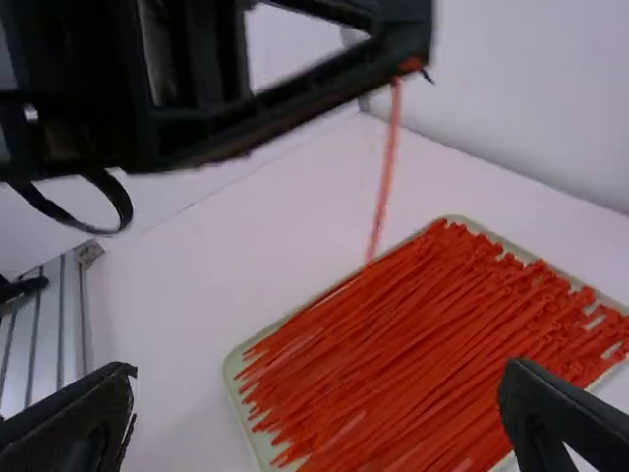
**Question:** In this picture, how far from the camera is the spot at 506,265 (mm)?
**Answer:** about 451 millimeters

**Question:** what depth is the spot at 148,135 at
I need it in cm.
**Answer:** about 9.8 centimeters

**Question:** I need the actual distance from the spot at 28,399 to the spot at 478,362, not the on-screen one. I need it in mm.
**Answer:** about 526 millimeters

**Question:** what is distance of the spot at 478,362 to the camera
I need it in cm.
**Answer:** about 37.0 centimeters

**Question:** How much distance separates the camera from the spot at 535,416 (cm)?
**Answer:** about 8.1 centimeters

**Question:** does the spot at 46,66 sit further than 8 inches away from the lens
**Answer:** no

